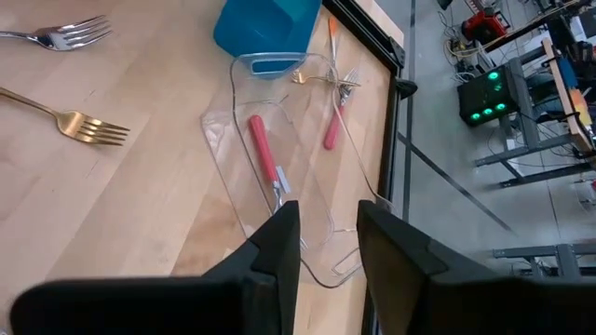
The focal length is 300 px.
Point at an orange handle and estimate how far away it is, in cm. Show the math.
Location: (255, 121)
Edges: (254, 115), (271, 182)
Apparent size = √((271 - 254)² + (182 - 115)²) = 69 px
True size ≈ 9.7 cm
Depth = focal length × true size / apparent size = 300 × 9.7 / 69 = 42.2 cm
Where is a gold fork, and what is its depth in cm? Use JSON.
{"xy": [81, 127], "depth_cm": 29.0}
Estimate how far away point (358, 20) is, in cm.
68.5
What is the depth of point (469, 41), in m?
4.06
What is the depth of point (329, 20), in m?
0.63
